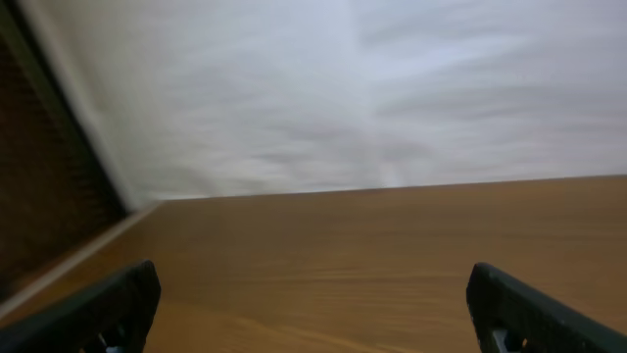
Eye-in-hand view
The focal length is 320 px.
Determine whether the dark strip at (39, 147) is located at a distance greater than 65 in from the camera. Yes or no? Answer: no
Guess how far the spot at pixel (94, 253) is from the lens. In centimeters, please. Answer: 69 cm
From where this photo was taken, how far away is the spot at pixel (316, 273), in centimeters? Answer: 45 cm
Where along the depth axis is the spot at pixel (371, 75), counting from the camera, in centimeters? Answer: 55 cm
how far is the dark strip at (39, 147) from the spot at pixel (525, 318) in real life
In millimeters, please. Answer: 973 mm
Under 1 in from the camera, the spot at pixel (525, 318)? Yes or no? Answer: no
